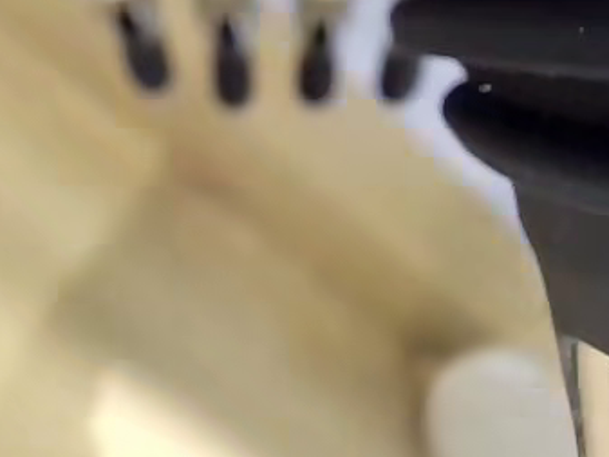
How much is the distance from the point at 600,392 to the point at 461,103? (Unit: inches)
2.3

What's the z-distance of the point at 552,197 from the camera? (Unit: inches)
3.0

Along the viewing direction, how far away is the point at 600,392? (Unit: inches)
4.0

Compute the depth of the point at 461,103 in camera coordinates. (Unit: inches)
3.3

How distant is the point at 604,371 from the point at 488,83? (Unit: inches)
2.2

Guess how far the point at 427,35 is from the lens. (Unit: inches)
2.9

